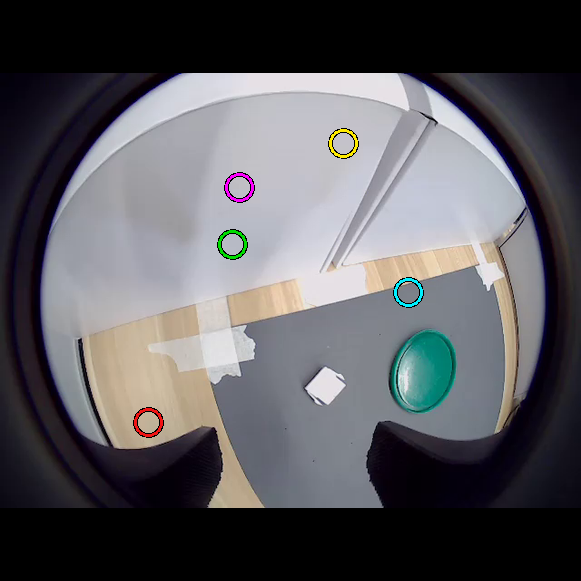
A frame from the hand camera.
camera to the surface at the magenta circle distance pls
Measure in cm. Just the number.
9.7
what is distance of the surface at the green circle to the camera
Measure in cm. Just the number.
14.2
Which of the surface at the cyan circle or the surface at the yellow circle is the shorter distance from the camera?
surface at the yellow circle
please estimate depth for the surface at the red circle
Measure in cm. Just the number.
17.5
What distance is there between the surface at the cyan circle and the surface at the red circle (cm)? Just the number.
29.7
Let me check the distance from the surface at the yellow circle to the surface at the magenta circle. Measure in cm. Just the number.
4.8
